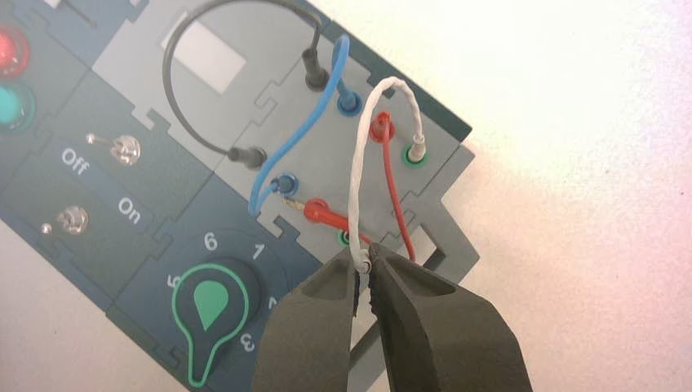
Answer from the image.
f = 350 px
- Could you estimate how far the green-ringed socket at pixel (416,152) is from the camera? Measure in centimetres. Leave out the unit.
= 18.3
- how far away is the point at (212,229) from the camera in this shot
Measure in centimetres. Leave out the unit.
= 20.0
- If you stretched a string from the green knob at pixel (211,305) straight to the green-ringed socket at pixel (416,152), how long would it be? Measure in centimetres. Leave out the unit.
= 13.3
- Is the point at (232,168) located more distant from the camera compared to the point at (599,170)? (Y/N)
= N
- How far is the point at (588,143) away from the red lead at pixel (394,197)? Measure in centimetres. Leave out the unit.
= 18.0
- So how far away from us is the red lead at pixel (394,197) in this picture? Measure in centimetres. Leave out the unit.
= 18.8
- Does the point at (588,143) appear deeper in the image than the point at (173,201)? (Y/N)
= Y
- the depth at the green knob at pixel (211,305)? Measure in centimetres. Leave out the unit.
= 17.9
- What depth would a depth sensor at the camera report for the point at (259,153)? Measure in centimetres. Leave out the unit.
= 19.1
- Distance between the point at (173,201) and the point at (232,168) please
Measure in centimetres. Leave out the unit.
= 4.1
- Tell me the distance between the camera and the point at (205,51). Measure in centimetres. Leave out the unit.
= 20.0
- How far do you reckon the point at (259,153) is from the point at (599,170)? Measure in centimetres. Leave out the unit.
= 25.1
